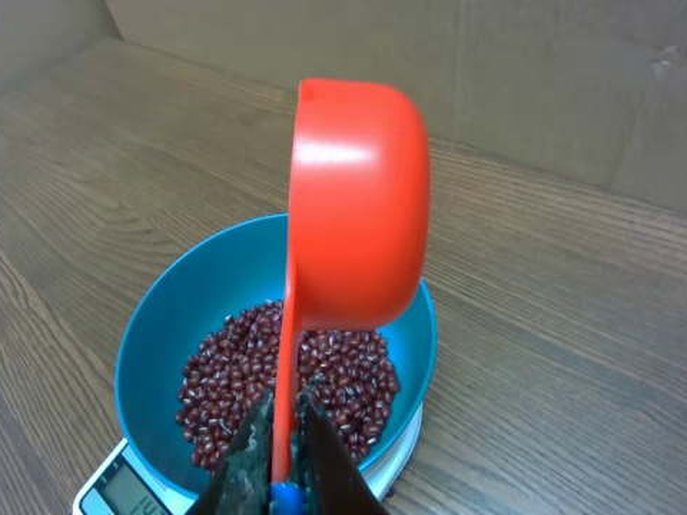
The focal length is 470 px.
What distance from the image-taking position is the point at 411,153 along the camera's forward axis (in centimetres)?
9.1

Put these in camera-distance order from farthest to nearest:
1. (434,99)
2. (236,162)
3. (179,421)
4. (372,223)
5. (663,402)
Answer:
(236,162) → (434,99) → (663,402) → (179,421) → (372,223)

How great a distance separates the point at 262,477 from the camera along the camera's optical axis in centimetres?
6.3

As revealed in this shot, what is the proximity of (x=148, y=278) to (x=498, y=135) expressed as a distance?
13.62 inches

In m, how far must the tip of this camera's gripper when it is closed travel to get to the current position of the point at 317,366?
0.184

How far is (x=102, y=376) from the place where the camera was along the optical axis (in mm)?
351

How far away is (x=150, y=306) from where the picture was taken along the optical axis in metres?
0.263

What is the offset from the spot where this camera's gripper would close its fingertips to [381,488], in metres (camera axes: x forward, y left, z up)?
(0.163, -0.030, -0.092)

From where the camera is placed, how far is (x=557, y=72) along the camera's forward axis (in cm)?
36.3

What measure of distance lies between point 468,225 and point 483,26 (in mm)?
158

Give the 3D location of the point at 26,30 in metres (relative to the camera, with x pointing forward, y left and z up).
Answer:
(0.733, 0.539, 0.387)

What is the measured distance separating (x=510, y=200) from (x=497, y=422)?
0.197m

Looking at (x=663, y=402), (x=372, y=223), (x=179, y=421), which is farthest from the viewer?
(x=663, y=402)

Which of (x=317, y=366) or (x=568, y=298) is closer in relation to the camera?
(x=317, y=366)

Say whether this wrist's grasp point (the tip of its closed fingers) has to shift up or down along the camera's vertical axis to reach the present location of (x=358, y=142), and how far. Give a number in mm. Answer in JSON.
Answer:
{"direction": "up", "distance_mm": 56}

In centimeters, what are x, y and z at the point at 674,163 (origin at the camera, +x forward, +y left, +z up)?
(35.7, -23.7, 6.8)

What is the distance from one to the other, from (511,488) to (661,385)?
11.4cm

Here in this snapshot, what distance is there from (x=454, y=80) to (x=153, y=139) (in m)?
0.367

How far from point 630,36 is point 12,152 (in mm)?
711

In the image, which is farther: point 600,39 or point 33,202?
point 33,202

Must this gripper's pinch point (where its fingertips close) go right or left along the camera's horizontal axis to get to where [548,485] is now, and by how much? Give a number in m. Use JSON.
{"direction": "right", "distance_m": 0.123}

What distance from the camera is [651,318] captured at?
1.073 ft

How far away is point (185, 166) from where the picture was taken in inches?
20.40

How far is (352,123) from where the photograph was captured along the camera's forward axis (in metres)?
0.090

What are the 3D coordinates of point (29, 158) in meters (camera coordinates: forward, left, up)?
(0.586, 0.425, 0.135)

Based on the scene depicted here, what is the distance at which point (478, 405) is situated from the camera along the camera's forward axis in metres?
0.303
